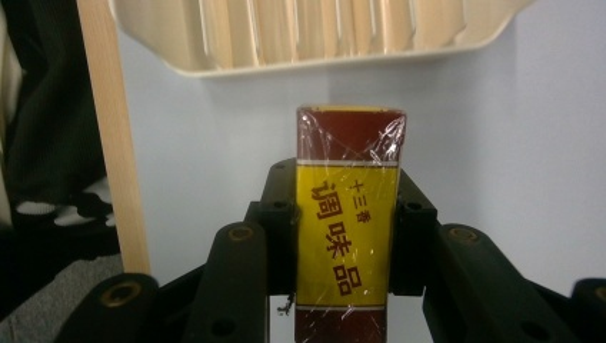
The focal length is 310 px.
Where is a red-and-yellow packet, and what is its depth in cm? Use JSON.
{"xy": [350, 143], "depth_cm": 7.6}
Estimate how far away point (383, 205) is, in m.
0.078
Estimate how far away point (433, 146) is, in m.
0.259
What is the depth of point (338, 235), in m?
0.079
